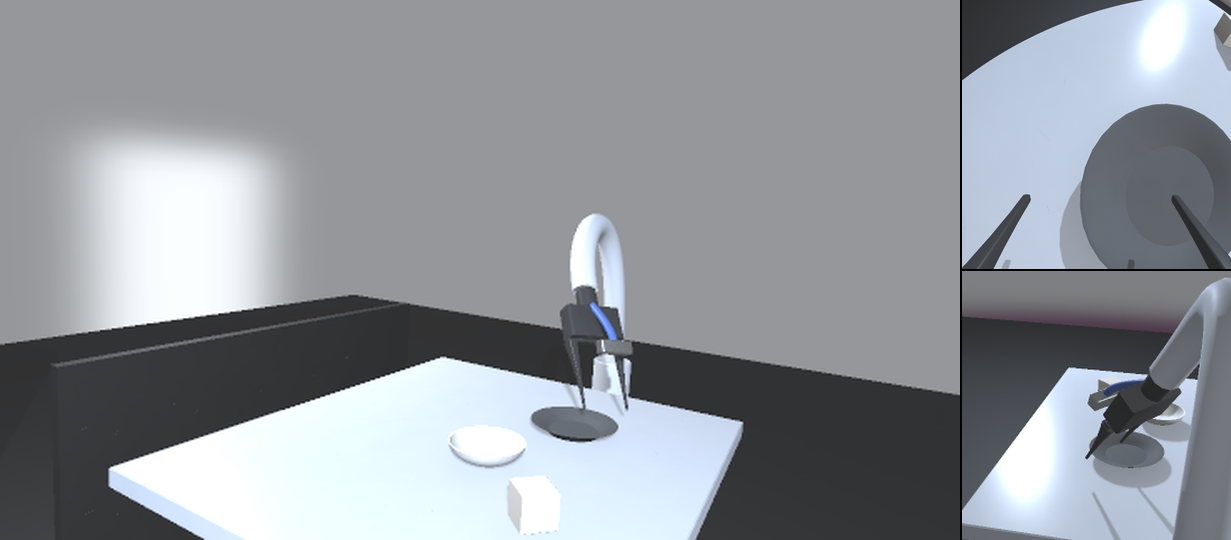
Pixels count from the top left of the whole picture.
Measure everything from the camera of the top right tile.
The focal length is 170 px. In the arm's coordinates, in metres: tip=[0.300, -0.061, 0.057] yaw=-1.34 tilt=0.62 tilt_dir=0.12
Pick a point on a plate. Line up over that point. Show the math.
Plate: at (1147, 182)
Spot straight below the gripper: (1098, 201)
Offset right in the image ≈ 0.039 m
Offset up in the image ≈ 0.013 m
Image right, in the arm's axes = (cos(yaw), sin(yaw)) = (cos(-1.34), sin(-1.34)) = (0.229, -0.973)
Image up, in the arm's axes = (-sin(yaw), cos(yaw)) = (0.973, 0.229)
Move = offset right · image right + offset up · image up = 0.039 · (0.229, -0.973) + 0.013 · (0.973, 0.229) = (0.022, -0.035) m
Target = tip + move = (0.300, -0.061) + (0.022, -0.035) = (0.322, -0.096) m
Length of the move = √(0.022² + (-0.035)²) = 0.041 m
Lined up to begin with (within 0.02 m)? 0.041 ≥ 0.02, so no
